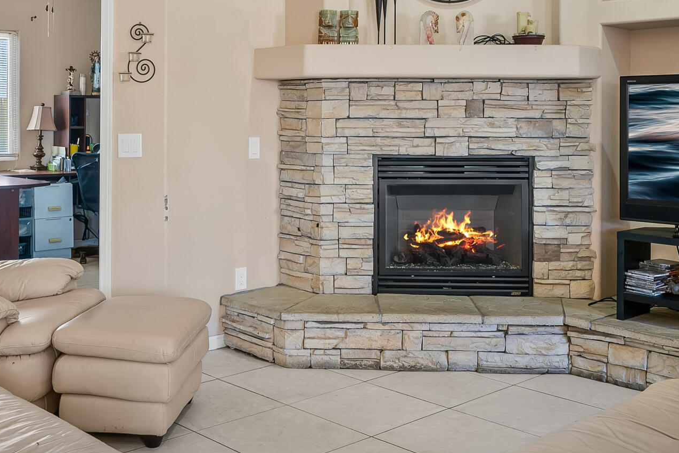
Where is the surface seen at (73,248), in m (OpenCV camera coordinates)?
(-2.29, 0.18, 7.22)

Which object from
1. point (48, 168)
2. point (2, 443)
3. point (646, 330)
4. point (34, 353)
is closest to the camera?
point (2, 443)

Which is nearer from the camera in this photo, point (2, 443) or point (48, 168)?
point (2, 443)

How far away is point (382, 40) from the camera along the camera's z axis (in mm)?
4489

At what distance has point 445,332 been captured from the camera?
4.17 m

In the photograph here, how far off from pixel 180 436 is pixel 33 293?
32.6 inches

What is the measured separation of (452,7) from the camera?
4.59 meters

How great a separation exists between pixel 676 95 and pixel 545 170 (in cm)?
75

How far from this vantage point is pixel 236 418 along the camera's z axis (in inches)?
138

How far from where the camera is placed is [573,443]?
2.16 metres

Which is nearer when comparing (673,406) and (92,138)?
(673,406)

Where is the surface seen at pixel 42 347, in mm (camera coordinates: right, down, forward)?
(-1099, 437, 3136)

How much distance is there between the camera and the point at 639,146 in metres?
4.19

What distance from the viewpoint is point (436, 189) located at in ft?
15.0

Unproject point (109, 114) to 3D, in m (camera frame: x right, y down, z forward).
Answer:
(-1.15, -0.56, 4.12)

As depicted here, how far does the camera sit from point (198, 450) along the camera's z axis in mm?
3174

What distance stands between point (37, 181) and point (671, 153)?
15.3 ft

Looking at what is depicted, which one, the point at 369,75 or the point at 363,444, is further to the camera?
the point at 369,75

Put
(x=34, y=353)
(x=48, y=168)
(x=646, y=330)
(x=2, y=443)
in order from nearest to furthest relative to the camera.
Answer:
(x=2, y=443) < (x=34, y=353) < (x=646, y=330) < (x=48, y=168)

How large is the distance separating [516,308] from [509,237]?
1.49 ft

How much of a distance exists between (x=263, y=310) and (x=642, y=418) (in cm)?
228

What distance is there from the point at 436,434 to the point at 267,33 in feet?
7.60

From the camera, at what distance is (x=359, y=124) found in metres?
4.43
